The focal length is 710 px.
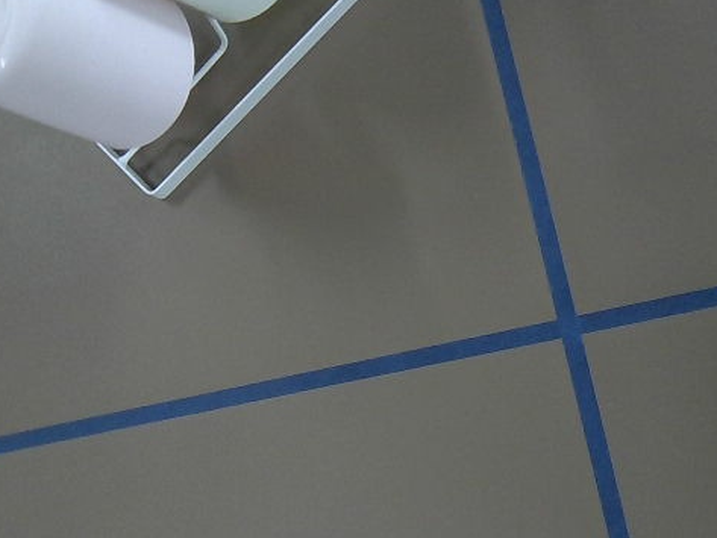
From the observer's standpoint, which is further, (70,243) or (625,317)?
(70,243)

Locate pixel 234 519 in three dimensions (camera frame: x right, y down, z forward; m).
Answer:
(-0.069, 0.139, 0.387)

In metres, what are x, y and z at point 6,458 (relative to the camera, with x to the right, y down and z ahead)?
(-0.207, 0.111, 0.412)

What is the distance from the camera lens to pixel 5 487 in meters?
0.41

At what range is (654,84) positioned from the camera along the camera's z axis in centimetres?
37.0

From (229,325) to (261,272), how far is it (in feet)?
0.12

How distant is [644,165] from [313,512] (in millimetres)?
255

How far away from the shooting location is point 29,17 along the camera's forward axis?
0.833 ft

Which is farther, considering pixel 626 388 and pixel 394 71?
pixel 394 71

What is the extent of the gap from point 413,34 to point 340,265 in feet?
0.44

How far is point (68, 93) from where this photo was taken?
0.28m

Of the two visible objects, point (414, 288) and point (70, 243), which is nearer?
point (414, 288)

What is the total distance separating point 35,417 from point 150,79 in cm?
22.5

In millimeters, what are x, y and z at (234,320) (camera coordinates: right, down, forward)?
(-70, 29, 396)

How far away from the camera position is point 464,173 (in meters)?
0.38

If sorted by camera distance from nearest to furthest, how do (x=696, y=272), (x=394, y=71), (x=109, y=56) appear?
(x=109, y=56), (x=696, y=272), (x=394, y=71)

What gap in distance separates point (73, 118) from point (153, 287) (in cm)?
13.7

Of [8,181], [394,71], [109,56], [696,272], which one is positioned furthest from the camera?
[8,181]

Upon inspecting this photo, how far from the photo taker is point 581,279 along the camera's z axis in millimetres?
367

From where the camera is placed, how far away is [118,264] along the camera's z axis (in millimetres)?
411

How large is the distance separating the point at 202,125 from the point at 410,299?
155mm

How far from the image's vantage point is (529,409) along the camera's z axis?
14.38 inches

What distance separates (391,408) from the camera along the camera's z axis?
37.7 centimetres
